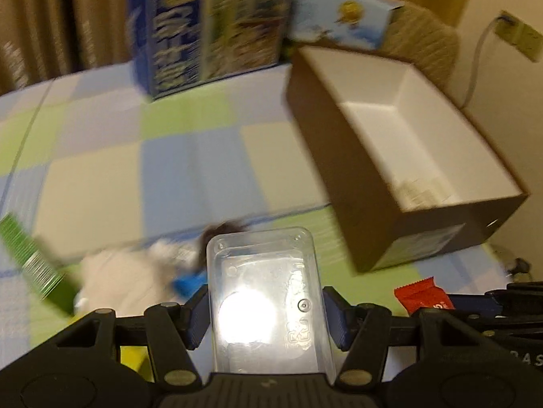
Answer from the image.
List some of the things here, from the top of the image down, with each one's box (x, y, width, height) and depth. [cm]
1. brown open box: [286, 46, 242, 225]; 43.9 cm
2. dark brown object: [286, 51, 242, 221]; 28.4 cm
3. dark brown object: [197, 221, 48, 51]; 30.0 cm

